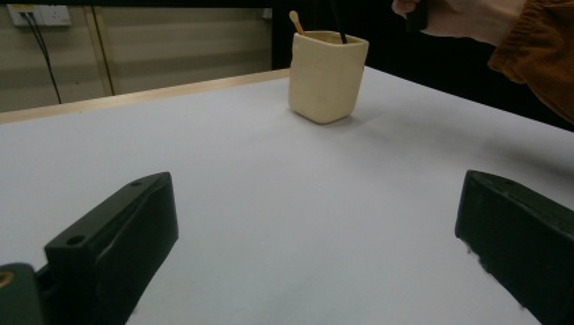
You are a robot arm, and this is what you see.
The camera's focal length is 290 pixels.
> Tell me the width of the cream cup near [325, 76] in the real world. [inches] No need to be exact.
4 inches
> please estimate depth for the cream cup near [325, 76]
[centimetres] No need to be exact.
37 centimetres
